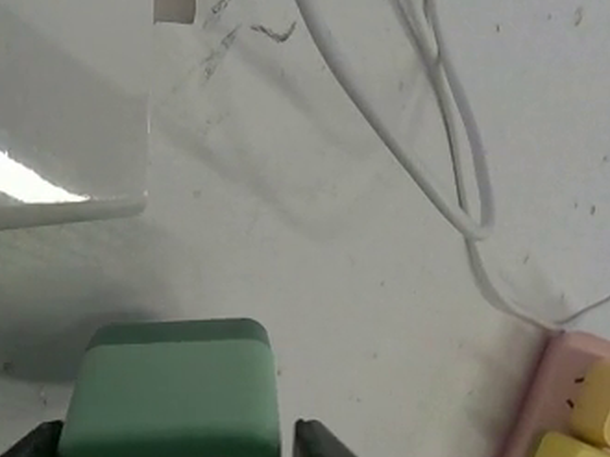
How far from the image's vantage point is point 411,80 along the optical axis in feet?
0.812

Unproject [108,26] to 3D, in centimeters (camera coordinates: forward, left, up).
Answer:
(12.8, 3.5, 3.5)

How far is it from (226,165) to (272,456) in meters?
0.094

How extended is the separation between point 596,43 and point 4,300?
0.295 metres

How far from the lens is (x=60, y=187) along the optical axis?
125 mm

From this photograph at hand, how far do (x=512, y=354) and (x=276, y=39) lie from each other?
8.84 inches

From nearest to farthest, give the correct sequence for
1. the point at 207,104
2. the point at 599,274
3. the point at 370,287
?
1. the point at 207,104
2. the point at 370,287
3. the point at 599,274

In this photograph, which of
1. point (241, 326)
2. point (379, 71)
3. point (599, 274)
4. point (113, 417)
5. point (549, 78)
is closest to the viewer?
point (113, 417)

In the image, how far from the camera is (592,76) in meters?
0.354

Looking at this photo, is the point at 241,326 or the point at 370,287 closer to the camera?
the point at 241,326

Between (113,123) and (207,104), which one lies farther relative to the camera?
(207,104)

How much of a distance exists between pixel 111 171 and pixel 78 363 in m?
0.059

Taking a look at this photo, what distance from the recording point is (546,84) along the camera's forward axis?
32.0 cm

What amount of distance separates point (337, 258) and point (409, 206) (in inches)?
1.57

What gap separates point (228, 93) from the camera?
189 millimetres

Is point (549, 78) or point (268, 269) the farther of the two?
point (549, 78)

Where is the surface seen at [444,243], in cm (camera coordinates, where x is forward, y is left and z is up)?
(28.7, -5.3, -0.6)

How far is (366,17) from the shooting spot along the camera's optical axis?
224mm

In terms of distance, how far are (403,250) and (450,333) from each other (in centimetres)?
5.9

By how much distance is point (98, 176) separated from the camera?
0.132 m

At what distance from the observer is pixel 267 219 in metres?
0.209

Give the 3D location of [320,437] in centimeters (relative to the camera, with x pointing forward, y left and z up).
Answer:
(12.7, -0.3, -3.7)

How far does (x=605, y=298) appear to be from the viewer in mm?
440
